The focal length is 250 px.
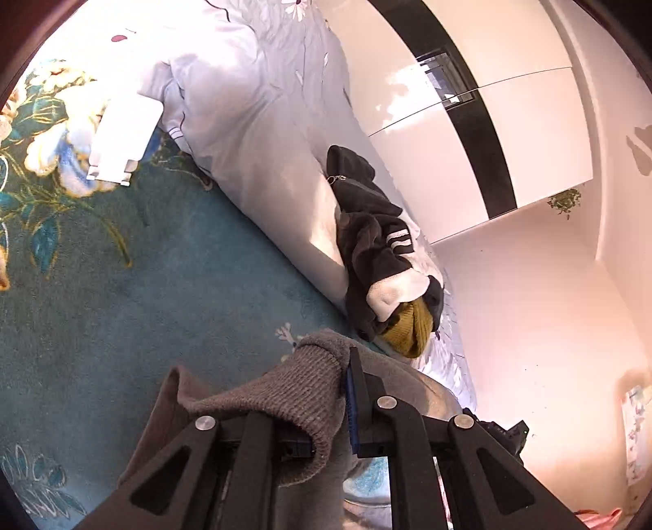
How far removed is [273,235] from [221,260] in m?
0.088

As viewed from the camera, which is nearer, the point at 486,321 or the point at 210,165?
the point at 210,165

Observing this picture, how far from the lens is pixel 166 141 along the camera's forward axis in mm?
234

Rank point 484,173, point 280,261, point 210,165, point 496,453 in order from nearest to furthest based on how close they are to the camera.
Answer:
point 496,453 → point 210,165 → point 280,261 → point 484,173

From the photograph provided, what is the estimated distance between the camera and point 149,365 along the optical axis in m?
0.167

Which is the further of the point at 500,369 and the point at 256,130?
the point at 500,369

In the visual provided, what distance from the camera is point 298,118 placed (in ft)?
1.653

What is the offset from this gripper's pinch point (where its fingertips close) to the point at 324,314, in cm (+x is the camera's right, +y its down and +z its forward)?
(-0.9, 1.4, 28.0)

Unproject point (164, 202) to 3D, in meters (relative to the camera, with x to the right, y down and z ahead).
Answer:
(-0.185, -0.093, 0.224)

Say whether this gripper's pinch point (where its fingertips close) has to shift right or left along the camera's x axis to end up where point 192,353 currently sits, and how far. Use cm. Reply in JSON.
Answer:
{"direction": "left", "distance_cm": 13.2}

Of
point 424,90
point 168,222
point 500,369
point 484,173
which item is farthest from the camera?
point 500,369

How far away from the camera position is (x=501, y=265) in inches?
102.33

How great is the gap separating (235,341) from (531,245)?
3485 millimetres

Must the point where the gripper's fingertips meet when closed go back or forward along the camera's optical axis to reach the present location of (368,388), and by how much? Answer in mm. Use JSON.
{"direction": "back", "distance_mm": 39}

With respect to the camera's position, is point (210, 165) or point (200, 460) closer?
point (200, 460)

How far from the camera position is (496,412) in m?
1.722

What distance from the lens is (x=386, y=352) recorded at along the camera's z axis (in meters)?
0.529

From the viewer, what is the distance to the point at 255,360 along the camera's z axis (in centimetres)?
27.1

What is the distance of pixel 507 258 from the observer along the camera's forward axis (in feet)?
8.474

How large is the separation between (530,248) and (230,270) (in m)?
3.429

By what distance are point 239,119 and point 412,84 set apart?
4.768 ft

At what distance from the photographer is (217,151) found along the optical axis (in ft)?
0.795

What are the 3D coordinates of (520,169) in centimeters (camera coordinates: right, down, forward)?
(143.6, -87.1, 131.8)

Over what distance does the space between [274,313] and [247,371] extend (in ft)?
0.297

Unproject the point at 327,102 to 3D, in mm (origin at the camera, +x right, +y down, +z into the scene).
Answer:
(-11, -660, 728)

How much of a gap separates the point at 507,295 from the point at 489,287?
265 mm

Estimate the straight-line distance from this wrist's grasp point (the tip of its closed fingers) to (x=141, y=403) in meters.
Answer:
0.170
